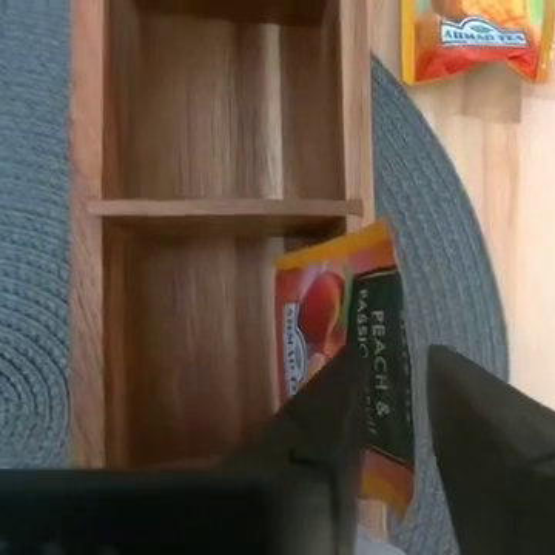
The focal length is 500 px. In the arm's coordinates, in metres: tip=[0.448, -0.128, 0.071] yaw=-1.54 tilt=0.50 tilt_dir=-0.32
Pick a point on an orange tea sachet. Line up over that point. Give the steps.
Orange tea sachet: pixel (344, 347)
Where the gripper would land: (401, 365)
Error right in the picture ≈ -0.014 m
Error up in the picture ≈ 0.004 m
Picture right, in the arm's axes = (cos(yaw), sin(yaw)) = (cos(-1.54), sin(-1.54)) = (0.031, -1.000)
Picture up, in the arm's axes = (-sin(yaw), cos(yaw)) = (1.000, 0.031)
Move = error right × picture right + error up × picture up = -0.014 × (0.031, -1.000) + 0.004 × (1.000, 0.031) = (0.004, 0.014) m
Goal = tip + move = (0.448, -0.128) + (0.004, 0.014) = (0.452, -0.114) m
Distance to move = √(0.004² + 0.014²) = 0.015 m
Lined up to begin with (within 0.02 m)? 0.015 < 0.02, so yes
